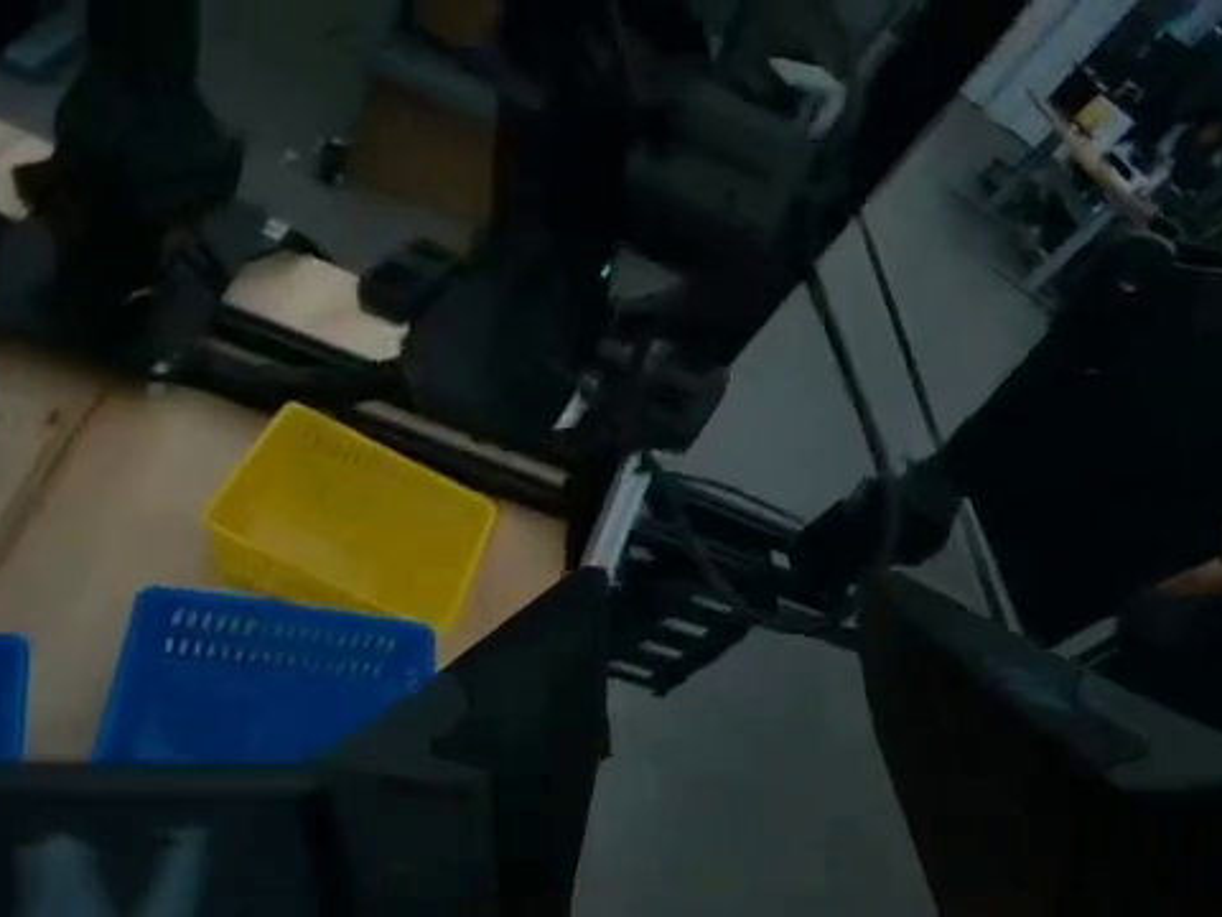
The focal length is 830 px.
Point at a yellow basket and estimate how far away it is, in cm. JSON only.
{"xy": [342, 526], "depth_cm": 55.7}
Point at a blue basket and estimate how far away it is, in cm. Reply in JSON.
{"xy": [258, 676], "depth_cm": 46.8}
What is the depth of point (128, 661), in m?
0.39
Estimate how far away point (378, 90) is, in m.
2.06
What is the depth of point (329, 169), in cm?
219.1
